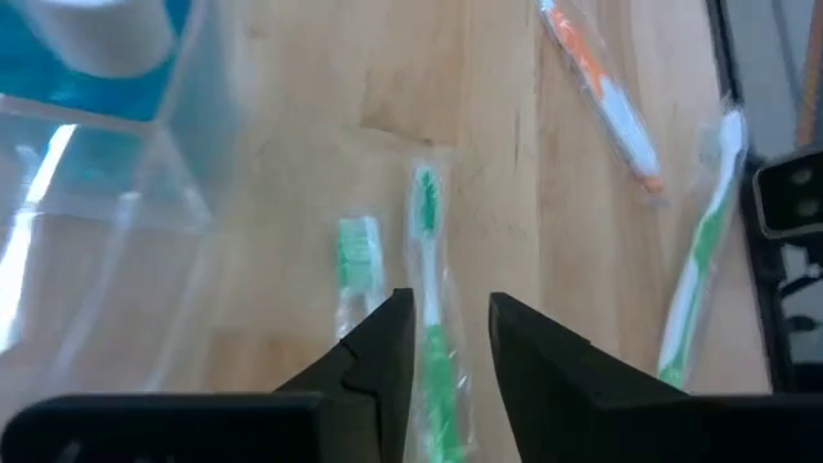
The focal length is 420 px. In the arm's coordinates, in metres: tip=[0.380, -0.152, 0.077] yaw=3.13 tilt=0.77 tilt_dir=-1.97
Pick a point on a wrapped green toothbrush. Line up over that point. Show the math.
Wrapped green toothbrush: at (430, 278)
Where the gripper would land: (384, 337)
Error right in the image ≈ 0.019 m
Error up in the image ≈ 0.025 m
Image right, in the arm's axes = (cos(yaw), sin(yaw)) = (cos(3.13), sin(3.13)) = (-1.000, 0.012)
Image up, in the arm's axes = (-sin(yaw), cos(yaw)) = (-0.012, -1.000)
Move = error right · image right + error up · image up = 0.019 · (-1.000, 0.012) + 0.025 · (-0.012, -1.000) = (-0.019, -0.025) m
Goal = tip + move = (0.380, -0.152) + (-0.019, -0.025) = (0.361, -0.177) m
Distance to move = √((-0.019)² + (-0.025)²) = 0.031 m
Lined up before moving (within 0.02 m)? 0.031 ≥ 0.02, so no
